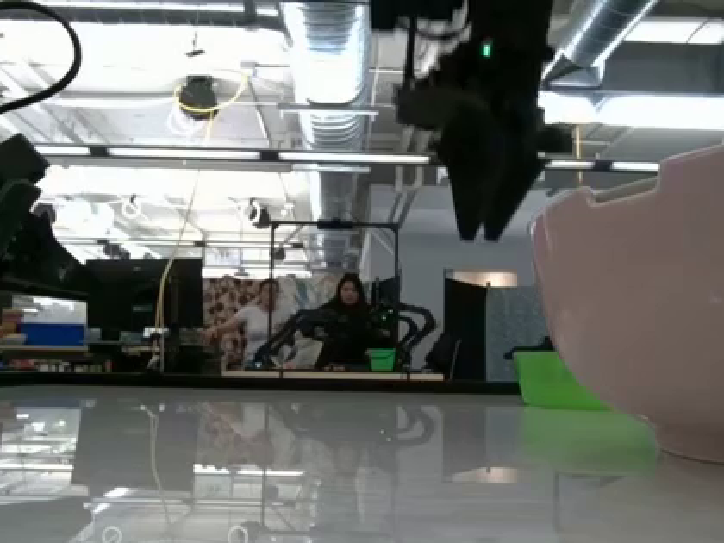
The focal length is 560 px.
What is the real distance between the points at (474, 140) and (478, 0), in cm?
10.9
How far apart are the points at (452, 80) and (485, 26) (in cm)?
4.1
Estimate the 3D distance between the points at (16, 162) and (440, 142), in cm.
32.8
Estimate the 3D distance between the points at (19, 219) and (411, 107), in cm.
27.1
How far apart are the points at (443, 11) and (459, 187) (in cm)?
12.5
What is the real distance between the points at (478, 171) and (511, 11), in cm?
11.0
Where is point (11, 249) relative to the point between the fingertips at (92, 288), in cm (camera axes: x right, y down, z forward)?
-2.3, -2.6, -7.9
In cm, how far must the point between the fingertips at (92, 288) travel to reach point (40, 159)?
11.1
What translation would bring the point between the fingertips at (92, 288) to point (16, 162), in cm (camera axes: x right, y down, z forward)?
-3.8, -9.7, -4.7
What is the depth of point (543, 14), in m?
0.39
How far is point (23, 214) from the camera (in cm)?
37.8
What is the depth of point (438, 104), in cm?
35.7
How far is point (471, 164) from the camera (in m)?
0.41
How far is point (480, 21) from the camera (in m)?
0.40
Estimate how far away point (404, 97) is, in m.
0.37
